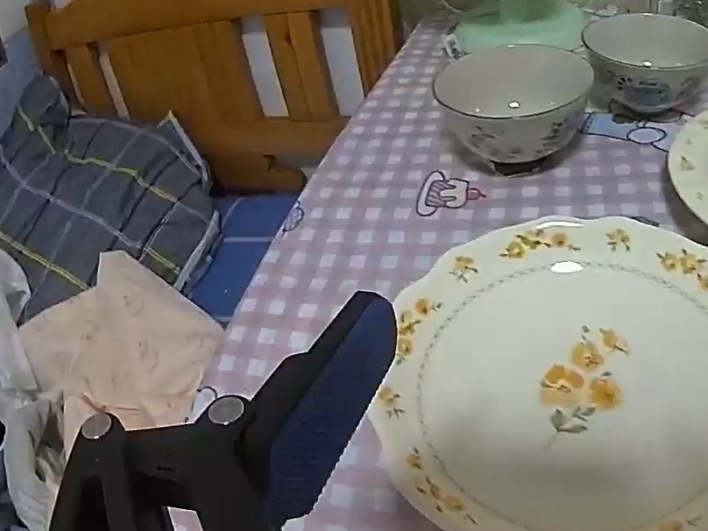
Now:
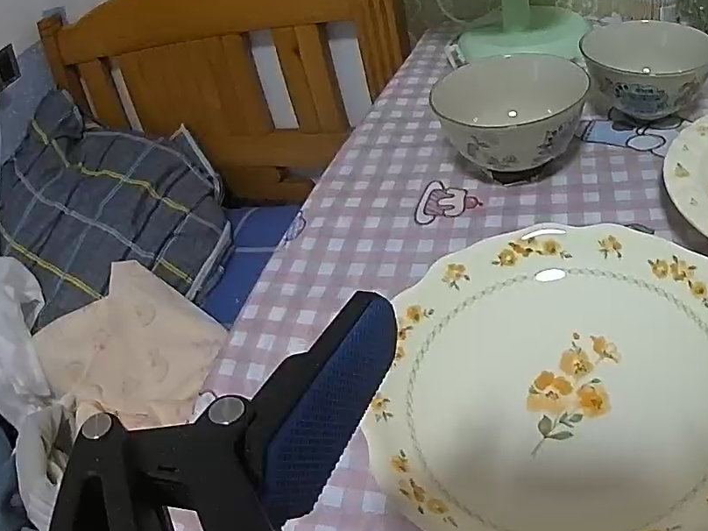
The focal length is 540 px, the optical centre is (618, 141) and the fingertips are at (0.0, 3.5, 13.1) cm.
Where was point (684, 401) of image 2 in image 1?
[696, 393]
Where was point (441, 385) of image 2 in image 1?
[451, 380]
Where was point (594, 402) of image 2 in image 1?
[606, 395]
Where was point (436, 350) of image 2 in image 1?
[445, 344]
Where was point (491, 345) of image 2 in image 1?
[500, 338]
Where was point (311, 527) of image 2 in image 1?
[321, 526]
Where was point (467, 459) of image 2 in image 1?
[480, 454]
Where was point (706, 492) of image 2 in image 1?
out of view
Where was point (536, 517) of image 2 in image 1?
[553, 511]
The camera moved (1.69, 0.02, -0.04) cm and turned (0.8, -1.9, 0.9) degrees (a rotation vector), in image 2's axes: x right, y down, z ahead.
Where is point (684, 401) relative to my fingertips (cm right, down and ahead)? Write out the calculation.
Match in image 1: (696, 393)
Lens distortion: large, but it has little effect on this depth
Corrected for the turn = (696, 393) rotated by (-0.8, 1.9, -0.9) degrees = (719, 402)
Parallax in x = 719 − 684 = 35 px
Pixels from centre = 719 − 618 = 101 px
Depth = (focal length × move right − pixels from centre × move ahead) / parallax = (540 × 1.69 − 101 × (-0.04)) / 35 = (912.6 − (-4.04)) / 35 = 916.64 / 35 = 26.2 cm
Right of the camera ≈ 3.5 cm
Down from the camera ≈ 13.8 cm
From the fingertips = (right, down, depth) − fingertips = (3.5, 13.8, 26.2) − (0.0, 3.5, 13.1) = (3.5, 10.3, 13.1) cm
Between the fingers? no
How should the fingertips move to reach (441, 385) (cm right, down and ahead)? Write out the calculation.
Match in image 1: (451, 380)
Lens distortion: too large to triangulate
Depth by eye ≈ 25.4 cm
Right of the camera ≈ -9.4 cm
Down from the camera ≈ 12.9 cm
From the fingertips = (right, down, depth) − fingertips = (-9.4, 12.9, 25.4) − (0.0, 3.5, 13.1) = (-9.4, 9.4, 12.3) cm
Between the fingers? no
